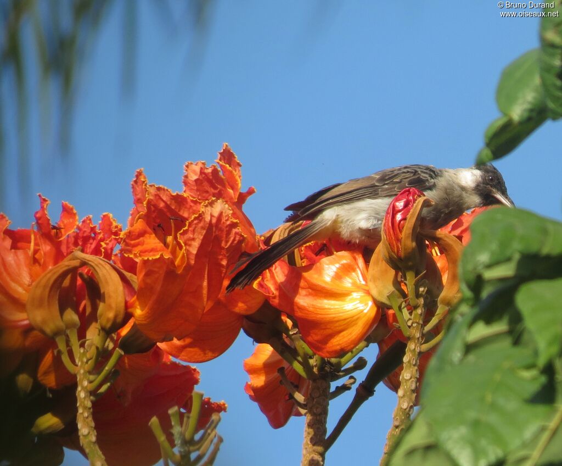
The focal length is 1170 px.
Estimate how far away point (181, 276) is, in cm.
69.5
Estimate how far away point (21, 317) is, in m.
0.679
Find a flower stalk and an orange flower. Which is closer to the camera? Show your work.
Flower stalk: at (408, 377), depth ≈ 62.4 cm
Orange flower: at (191, 259), depth ≈ 69.8 cm
Comparison: 62.4 < 69.8
Closer: flower stalk
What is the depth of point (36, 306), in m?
0.660
